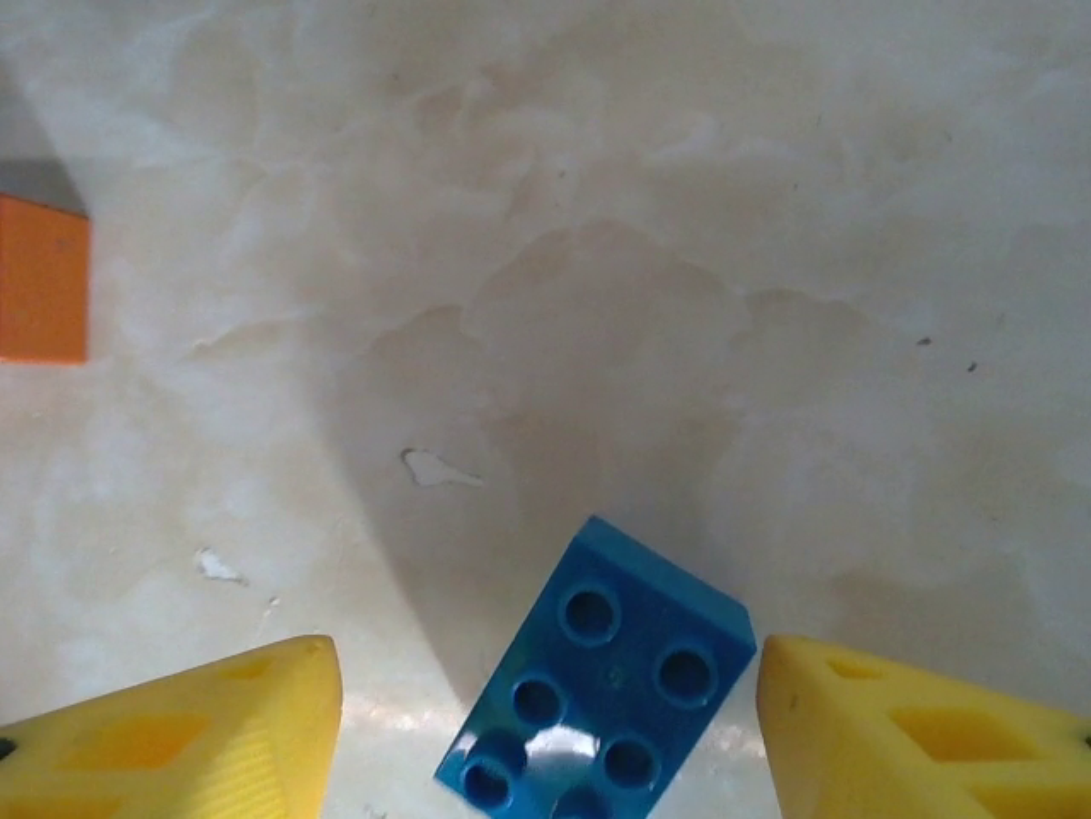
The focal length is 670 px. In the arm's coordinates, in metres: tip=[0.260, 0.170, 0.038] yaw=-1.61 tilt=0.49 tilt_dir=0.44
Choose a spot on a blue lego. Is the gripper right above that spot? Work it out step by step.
Blue lego: pixel (597, 685)
Spot straight below the gripper: (563, 647)
Gap right in the image ≈ 0.005 m
Gap up in the image ≈ -0.005 m
Image right, in the arm's axes = (cos(yaw), sin(yaw)) = (cos(-1.61), sin(-1.61)) = (-0.039, -0.999)
Image up, in the arm's axes = (-sin(yaw), cos(yaw)) = (0.999, -0.039)
Move = gap right × image right + gap up × image up = 0.005 × (-0.039, -0.999) + (-0.005) × (0.999, -0.039) = (-0.005, -0.005) m
New position = tip + move = (0.260, 0.170) + (-0.005, -0.005) = (0.255, 0.165) m
Length of the move = √((-0.005)² + (-0.005)²) = 0.007 m
Lined up (within 0.02 m)? 0.007 < 0.02, so yes
